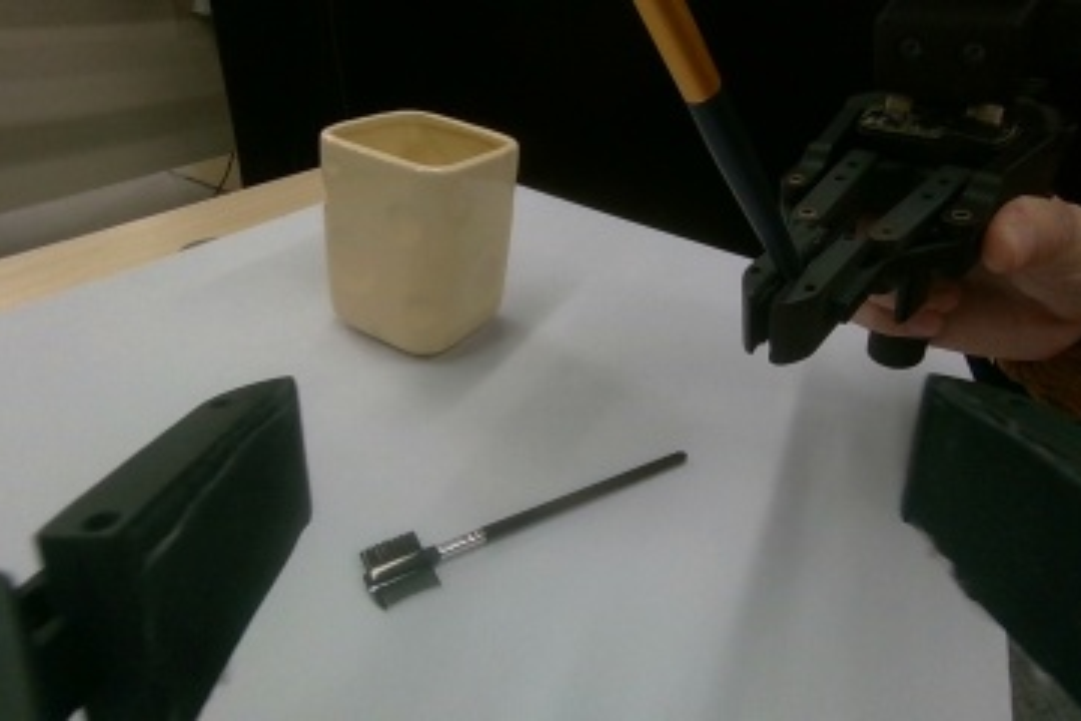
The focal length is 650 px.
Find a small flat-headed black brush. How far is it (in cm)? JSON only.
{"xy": [397, 563], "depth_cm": 24.8}
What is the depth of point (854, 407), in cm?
38.2
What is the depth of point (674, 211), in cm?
105.8
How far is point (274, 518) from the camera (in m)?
0.081
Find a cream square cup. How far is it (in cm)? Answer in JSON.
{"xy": [418, 169], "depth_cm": 29.9}
